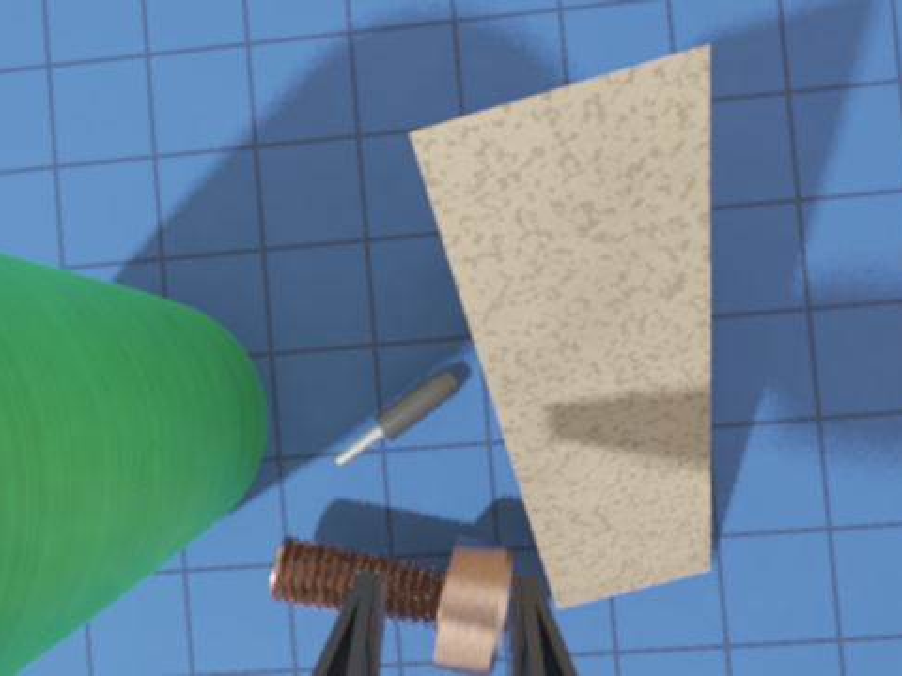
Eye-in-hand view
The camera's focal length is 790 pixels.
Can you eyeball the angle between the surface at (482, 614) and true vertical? 78°.
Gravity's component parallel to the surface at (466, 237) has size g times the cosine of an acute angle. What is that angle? 44°.
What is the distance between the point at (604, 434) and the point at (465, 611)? 6.5 cm.
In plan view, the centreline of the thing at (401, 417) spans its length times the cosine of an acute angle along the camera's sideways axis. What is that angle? 36°.
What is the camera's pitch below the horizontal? 86°.
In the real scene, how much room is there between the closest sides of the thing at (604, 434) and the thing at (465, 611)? 0.8 cm.
